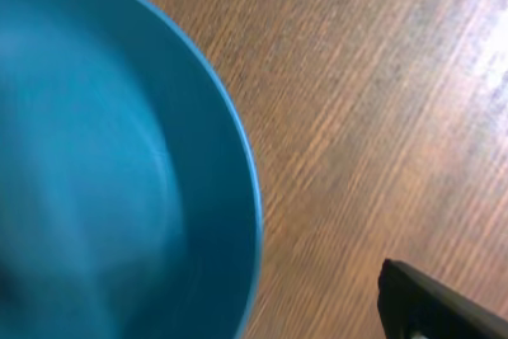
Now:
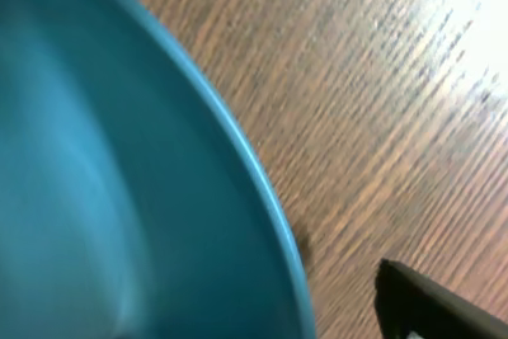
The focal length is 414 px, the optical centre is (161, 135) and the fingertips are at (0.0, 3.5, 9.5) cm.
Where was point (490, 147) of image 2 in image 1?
[386, 112]
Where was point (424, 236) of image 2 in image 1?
[353, 172]
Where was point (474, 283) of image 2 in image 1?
[390, 205]
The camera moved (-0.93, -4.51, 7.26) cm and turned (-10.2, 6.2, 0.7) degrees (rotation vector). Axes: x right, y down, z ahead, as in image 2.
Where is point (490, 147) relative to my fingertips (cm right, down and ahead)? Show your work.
Same point in image 1: (386, 112)
Lens distortion: small
Corrected for the turn = (386, 112) rotated by (10.2, -6.2, -0.7) degrees = (335, 37)
Shift in x = 335 - 490 = -155 px
Pixels from centre = 335 - 161 = 174 px
Depth = (focal length · move right - pixels from centre · move ahead) / shift = (414 · (-0.93) - 174 · 7.26) / (-155) = (-385.02 - 1263.24) / (-155) = -1648.26 / (-155) = 10.6 cm
Right of the camera ≈ 8.6 cm
Down from the camera ≈ 0.3 cm
From the fingertips = (right, down, depth) - fingertips = (8.6, 0.3, 10.6) - (0.0, 3.5, 9.5) = (8.6, -3.2, 1.1) cm
If I closed now, would that point be between the fingertips? no
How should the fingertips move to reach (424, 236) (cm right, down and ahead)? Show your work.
Same point in image 1: (353, 172)
Lens distortion: small
Corrected for the turn = (353, 172) rotated by (10.2, -6.2, -0.7) degrees = (301, 96)
Shift in y = 96 - 236 = -140 px
Pixels from centre = 96 - 135 = -39 px
Depth = (focal length · move down - pixels from centre · move ahead) / shift = (414 · (-4.51) - (-39) · 7.26) / (-140) = (-1867.14 - (-283.14)) / (-140) = -1584 / (-140) = 11.3 cm
Right of the camera = (x - centre x) · depth / focal length = (424 - 161) · 11.3 / 414 = 7.2 cm
Down from the camera = (y - centre y) · depth / focal length = (236 - 135) · 11.3 / 414 = 2.8 cm
From the fingertips = (right, down, depth) - fingertips = (7.2, 2.8, 11.3) - (0.0, 3.5, 9.5) = (7.2, -0.7, 1.8) cm
If I closed now, would that point be between the fingertips? no
